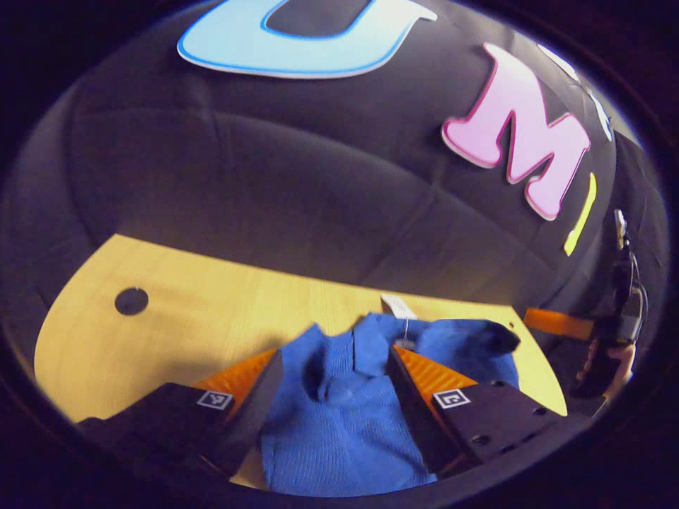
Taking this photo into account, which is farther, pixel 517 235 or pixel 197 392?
pixel 517 235

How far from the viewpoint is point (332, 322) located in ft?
1.187

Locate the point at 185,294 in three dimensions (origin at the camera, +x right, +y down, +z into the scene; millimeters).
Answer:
(-248, 72, 299)

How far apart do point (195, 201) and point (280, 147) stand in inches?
5.33

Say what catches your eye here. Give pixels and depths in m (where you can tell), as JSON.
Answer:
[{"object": "blue knit garment", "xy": [347, 416]}, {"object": "white tag", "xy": [398, 307]}, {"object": "pale wooden counter", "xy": [184, 332], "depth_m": 0.253}, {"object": "black cloth wall", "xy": [276, 184], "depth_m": 0.235}]

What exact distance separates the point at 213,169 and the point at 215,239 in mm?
120

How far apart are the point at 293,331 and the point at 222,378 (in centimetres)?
25.3

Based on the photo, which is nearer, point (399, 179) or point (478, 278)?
point (399, 179)

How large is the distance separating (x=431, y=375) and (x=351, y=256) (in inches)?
9.67

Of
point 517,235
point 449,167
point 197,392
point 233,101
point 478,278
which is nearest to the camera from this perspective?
point 197,392

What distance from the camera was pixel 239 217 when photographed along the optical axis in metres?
0.264

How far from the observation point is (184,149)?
0.188 metres

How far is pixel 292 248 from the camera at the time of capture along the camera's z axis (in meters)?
0.312

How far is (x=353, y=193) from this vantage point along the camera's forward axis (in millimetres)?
249

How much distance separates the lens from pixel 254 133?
0.189m

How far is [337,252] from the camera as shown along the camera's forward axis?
32.0 cm

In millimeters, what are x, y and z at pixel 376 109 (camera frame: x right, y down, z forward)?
(37, -159, 175)

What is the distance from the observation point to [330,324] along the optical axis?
0.359m
